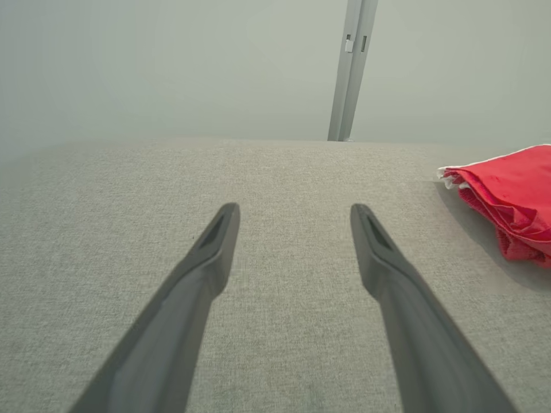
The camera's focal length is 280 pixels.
<question>Roughly how far is the surface at (200,54) from the surface at (27,53) in the actual scene (millimeters)?</question>
<answer>about 386 millimetres</answer>
<question>closest to cam between the surface at (245,47) and the surface at (94,347)?</question>
<answer>the surface at (94,347)</answer>
<question>What is the depth value of the surface at (545,267) (millimeters)?</question>
<answer>about 235 millimetres</answer>
<question>What's the distance to the surface at (220,338) from the camera position (millimeters)?</question>
<answer>about 186 millimetres</answer>
<question>If I'm looking through this camera, how far away is the surface at (275,201) (millimeters)?</question>
<answer>about 298 millimetres</answer>
